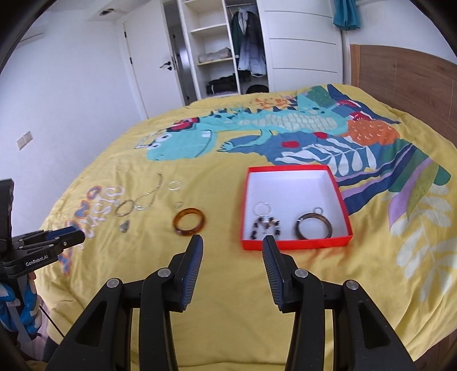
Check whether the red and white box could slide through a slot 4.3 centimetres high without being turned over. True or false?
true
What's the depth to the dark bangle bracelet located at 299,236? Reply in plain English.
31.0 centimetres or so.
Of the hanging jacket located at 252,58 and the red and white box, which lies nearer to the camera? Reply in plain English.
Should be the red and white box.
